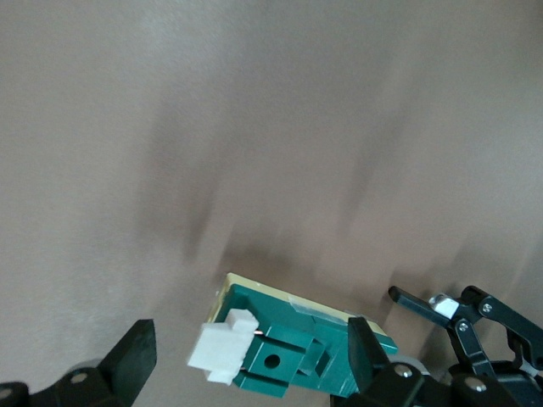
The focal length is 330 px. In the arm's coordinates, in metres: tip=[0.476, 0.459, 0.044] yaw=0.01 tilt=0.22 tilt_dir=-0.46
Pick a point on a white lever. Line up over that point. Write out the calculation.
White lever: pixel (222, 346)
Going straight down, the gripper lands at: (251, 324)
Error right in the picture ~ -0.014 m
Error up in the picture ~ -0.009 m
Picture right, in the arm's axes = (cos(yaw), sin(yaw)) = (cos(0.01), sin(0.01)) = (1.000, 0.010)
Picture up, in the arm's axes = (-sin(yaw), cos(yaw)) = (-0.010, 1.000)
Move = error right * picture right + error up * picture up = -0.014 * (1.000, 0.010) + (-0.009) * (-0.010, 1.000) = (-0.014, -0.009) m
Target = tip + move = (0.476, 0.459) + (-0.014, -0.009) = (0.462, 0.450) m
Distance to move = sqrt((-0.014)**2 + (-0.009)**2) = 0.017 m
Lined up to begin with (within 0.02 m)? 0.017 < 0.02, so yes
